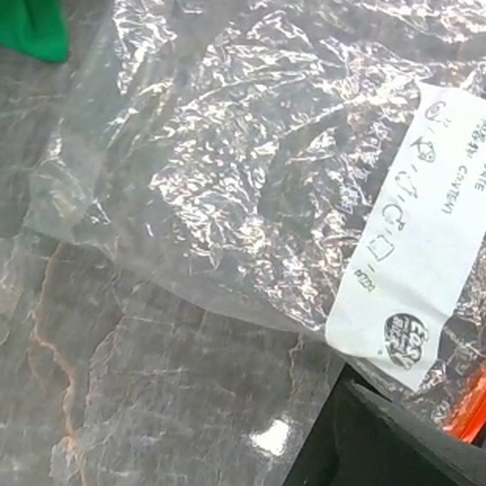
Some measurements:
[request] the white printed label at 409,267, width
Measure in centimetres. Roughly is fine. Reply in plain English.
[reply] From the image, the width of the white printed label at 409,267 is estimated at 5 centimetres.
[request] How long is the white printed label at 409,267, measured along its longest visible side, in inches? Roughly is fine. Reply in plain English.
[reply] Measured along its longest side, the white printed label at 409,267 is about 5 inches.
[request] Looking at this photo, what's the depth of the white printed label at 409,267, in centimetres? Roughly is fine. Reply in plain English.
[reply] From where the picture was taken, the white printed label at 409,267 is about 28 centimetres away.
